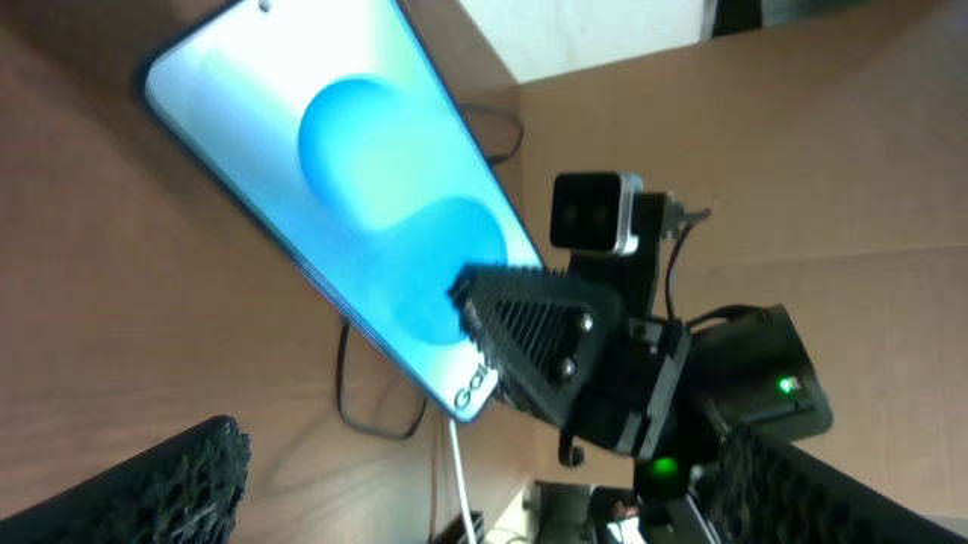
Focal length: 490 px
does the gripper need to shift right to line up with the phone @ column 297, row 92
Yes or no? no
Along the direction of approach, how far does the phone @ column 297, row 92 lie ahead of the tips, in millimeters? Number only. 64
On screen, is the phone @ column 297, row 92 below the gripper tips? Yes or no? no
